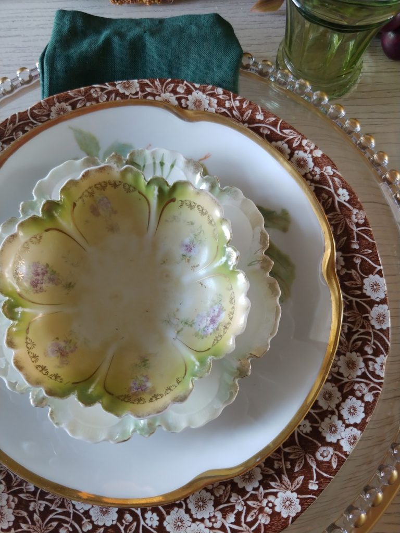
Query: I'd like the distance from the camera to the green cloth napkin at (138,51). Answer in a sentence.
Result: The distance between the camera and the green cloth napkin at (138,51) comes out to 39.8 cm.
